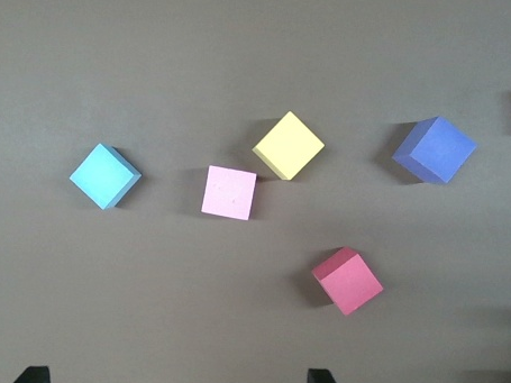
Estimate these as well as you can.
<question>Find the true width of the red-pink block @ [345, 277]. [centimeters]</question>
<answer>I'd say 6.0 cm.</answer>
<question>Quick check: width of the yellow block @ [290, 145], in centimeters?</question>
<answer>I'd say 6.5 cm.</answer>
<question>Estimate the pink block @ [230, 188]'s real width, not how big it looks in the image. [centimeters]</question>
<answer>I'd say 5.9 cm.</answer>
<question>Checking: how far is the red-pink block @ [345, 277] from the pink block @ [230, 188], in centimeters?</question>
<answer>Straight line: 18.7 cm.</answer>
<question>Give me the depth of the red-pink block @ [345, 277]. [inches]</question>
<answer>Maybe 22.0 in.</answer>
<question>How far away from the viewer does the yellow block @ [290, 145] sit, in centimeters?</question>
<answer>Its depth is about 53.7 cm.</answer>
